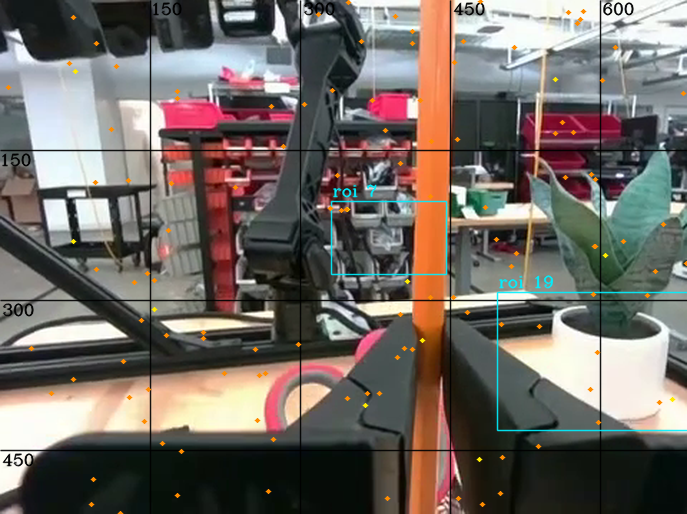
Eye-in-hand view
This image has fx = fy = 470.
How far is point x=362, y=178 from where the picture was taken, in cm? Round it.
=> 210 centimetres
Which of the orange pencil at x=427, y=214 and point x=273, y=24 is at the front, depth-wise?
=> the orange pencil at x=427, y=214
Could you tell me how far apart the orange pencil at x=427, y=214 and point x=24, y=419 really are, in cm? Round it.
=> 48 centimetres
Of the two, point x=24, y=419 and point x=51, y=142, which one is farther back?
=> point x=51, y=142
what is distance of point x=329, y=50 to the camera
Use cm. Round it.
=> 55 centimetres
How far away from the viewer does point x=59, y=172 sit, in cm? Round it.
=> 486 centimetres
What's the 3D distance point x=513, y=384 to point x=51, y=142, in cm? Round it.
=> 570 centimetres
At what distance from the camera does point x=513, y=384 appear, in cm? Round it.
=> 7 centimetres
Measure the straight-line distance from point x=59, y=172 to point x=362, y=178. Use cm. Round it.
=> 406 centimetres
